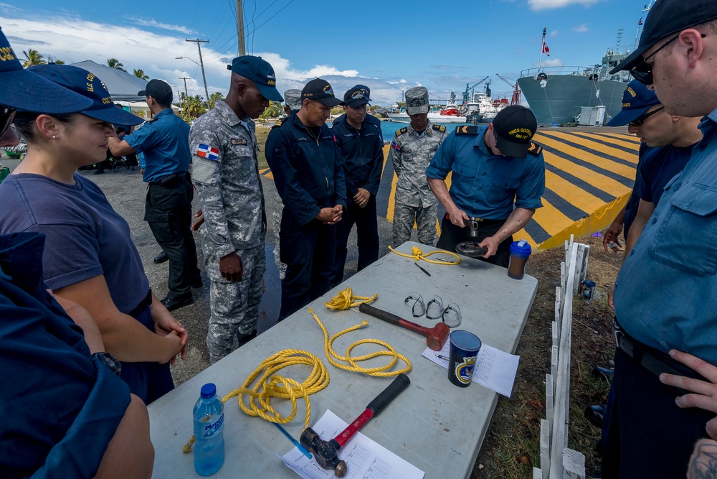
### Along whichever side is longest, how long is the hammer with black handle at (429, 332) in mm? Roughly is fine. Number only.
288

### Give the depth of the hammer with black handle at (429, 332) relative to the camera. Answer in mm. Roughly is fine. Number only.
1255

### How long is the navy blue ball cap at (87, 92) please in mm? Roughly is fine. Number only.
302

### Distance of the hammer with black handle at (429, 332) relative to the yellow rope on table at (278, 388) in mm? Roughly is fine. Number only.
483

